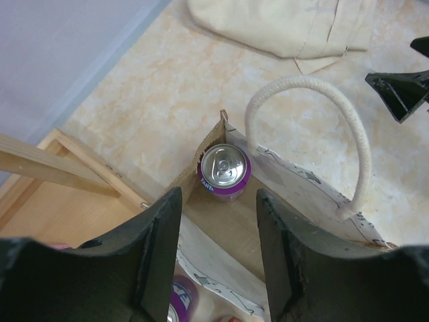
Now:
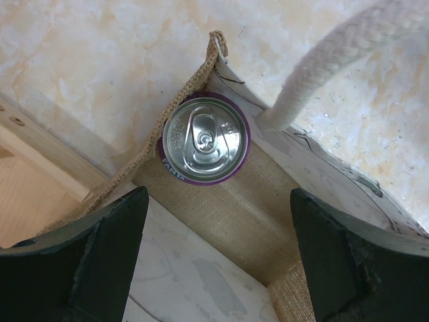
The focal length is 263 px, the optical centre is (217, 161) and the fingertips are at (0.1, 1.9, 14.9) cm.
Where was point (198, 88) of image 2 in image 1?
[218, 138]
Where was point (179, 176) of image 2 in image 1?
[211, 188]
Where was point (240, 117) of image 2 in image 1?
[242, 154]
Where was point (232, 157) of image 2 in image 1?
[239, 175]
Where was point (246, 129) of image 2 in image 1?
[246, 160]
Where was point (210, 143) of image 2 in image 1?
[226, 167]
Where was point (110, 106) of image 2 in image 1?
[170, 167]
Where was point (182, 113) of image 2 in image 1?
[211, 152]
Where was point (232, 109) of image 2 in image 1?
[238, 150]
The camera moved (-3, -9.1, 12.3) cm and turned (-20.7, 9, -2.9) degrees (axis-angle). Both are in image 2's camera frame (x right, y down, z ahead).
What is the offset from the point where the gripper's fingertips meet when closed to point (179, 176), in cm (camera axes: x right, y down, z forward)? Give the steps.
Match in image 1: (211, 188)
Lens distortion: small
With the camera's turn undone = (211, 188) rotated by (20.7, -9, 2.9) degrees = (169, 89)
Shift in y = 89 − 176 = -87 px
Pixels from centre = 89 − 161 = -72 px
Depth = (focal length × move down − pixels from centre × move ahead) / shift = (263 × (-9.1) − (-72) × 12.3) / (-87) = (-2393.3 − (-885.6)) / (-87) = -1507.7 / (-87) = 17.3 cm
Right of the camera = (x − centre x) × depth / focal length = (179 − 217) × 17.3 / 263 = -2.5 cm
Down from the camera = (y − centre y) × depth / focal length = (176 − 161) × 17.3 / 263 = 1.0 cm
From the fingertips = (right, down, depth) − fingertips = (-2.5, 1.0, 17.3) − (0.1, 1.9, 14.9) = (-2.6, -0.9, 2.4) cm
Between the fingers? no
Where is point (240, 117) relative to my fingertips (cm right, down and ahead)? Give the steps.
Match in image 1: (242, 154)
Lens distortion: small
With the camera's turn undone = (242, 154) rotated by (20.7, -9, 2.9) degrees = (203, 54)
Shift in y = 54 − 117 = -63 px
Pixels from centre = 54 − 161 = -107 px
Depth = (focal length × move down − pixels from centre × move ahead) / shift = (263 × (-9.1) − (-107) × 12.3) / (-63) = (-2393.3 − (-1316.1)) / (-63) = -1077.2 / (-63) = 17.1 cm
Right of the camera = (x − centre x) × depth / focal length = (240 − 217) × 17.1 / 263 = 1.5 cm
Down from the camera = (y − centre y) × depth / focal length = (117 − 161) × 17.1 / 263 = -2.9 cm
From the fingertips = (right, down, depth) − fingertips = (1.5, -2.9, 17.1) − (0.1, 1.9, 14.9) = (1.4, -4.8, 2.2) cm
Between the fingers? no
